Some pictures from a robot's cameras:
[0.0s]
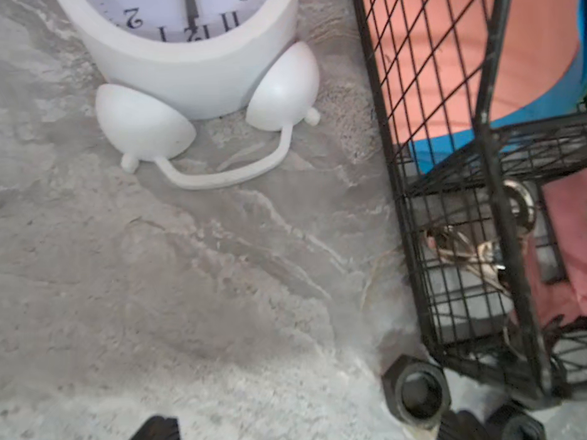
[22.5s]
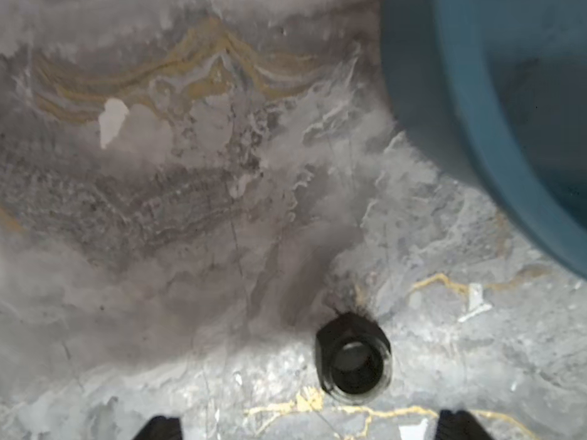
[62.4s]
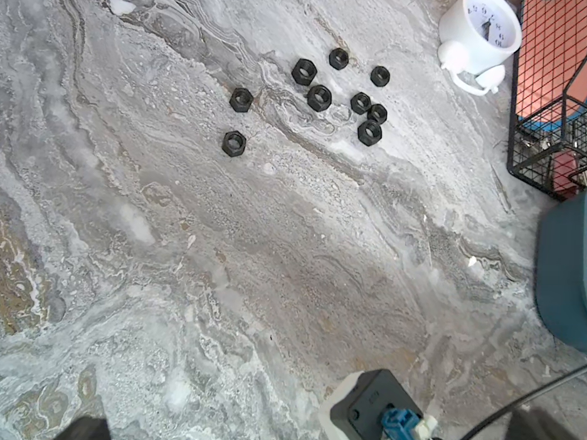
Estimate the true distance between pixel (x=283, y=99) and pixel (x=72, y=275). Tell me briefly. Around 0.212 m, point to point.
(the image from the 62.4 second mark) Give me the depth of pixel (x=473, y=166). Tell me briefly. It's about 0.435 m away.
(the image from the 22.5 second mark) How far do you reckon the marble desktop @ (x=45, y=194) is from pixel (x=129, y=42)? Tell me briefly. About 0.045 m.
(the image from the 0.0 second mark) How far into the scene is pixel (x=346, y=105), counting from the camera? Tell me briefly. About 0.174 m.
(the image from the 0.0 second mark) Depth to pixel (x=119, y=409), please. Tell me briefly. Somewhere near 0.152 m.
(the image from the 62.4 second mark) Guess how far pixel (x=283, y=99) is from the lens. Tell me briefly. That's 0.376 m.
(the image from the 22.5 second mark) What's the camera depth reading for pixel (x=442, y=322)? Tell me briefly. It's roughly 0.133 m from the lens.
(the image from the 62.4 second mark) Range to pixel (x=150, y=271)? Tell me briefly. That's 0.301 m.
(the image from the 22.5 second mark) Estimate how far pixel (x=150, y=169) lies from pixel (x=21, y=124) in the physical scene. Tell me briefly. Best guess: 0.034 m.
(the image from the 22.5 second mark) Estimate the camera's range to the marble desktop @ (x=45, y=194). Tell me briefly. The depth is 0.116 m.
